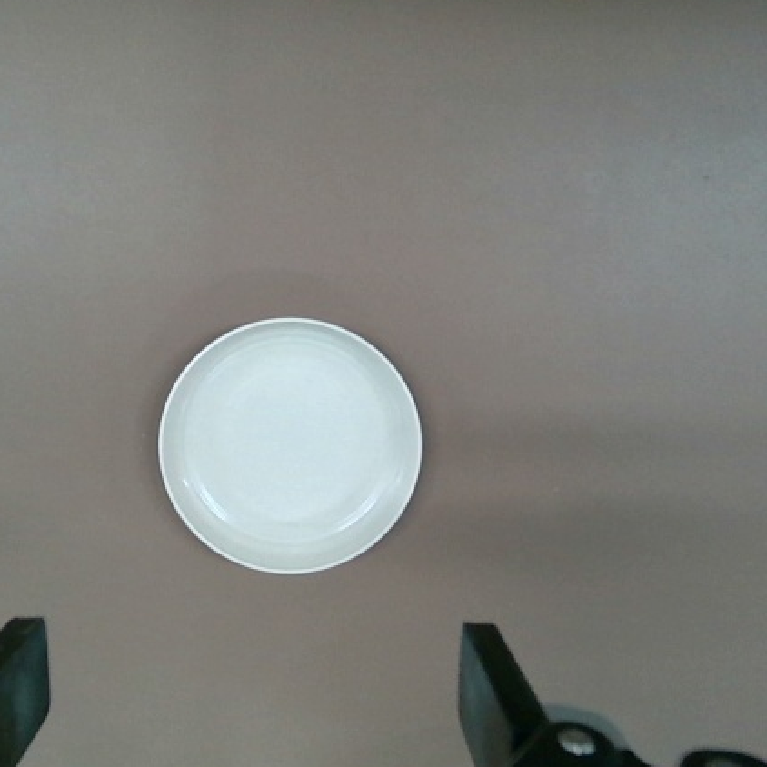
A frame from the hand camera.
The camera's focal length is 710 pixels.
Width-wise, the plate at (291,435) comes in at 19.8 centimeters.
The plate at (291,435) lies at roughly 54.8 centimeters from the camera.
